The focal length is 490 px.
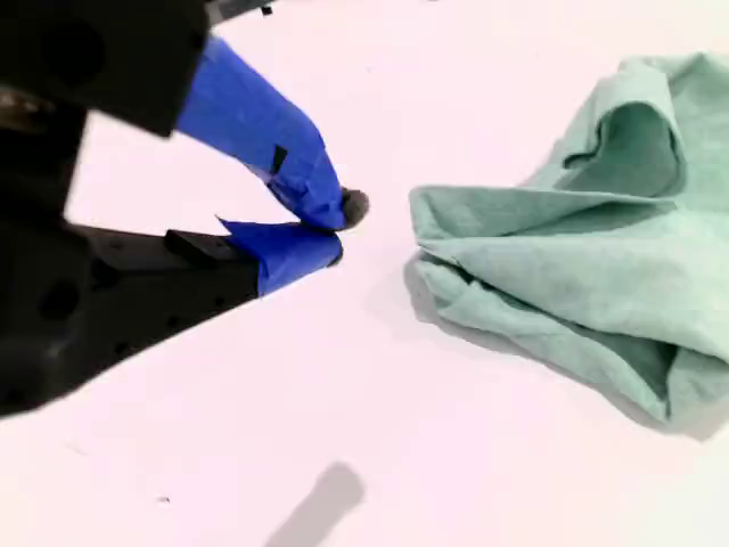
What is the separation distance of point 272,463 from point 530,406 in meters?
0.097

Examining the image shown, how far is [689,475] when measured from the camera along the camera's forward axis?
0.135 metres

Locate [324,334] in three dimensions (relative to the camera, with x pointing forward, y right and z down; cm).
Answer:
(23.8, -3.2, 3.8)

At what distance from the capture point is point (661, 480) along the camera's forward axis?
0.136 m

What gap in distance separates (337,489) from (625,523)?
87mm

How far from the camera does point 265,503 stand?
6.77 inches

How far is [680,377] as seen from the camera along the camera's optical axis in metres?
0.156

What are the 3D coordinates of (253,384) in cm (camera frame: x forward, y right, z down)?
(22.6, -6.2, 6.1)

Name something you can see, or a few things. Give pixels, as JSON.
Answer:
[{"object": "t-shirt", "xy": [570, 285]}]

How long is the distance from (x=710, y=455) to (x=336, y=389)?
129mm

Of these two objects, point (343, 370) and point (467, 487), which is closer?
point (467, 487)

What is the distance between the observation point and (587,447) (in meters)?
0.150

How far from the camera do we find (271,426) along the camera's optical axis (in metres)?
0.201

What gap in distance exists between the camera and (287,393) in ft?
0.699

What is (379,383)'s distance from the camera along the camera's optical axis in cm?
19.9

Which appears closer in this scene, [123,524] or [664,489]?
[664,489]
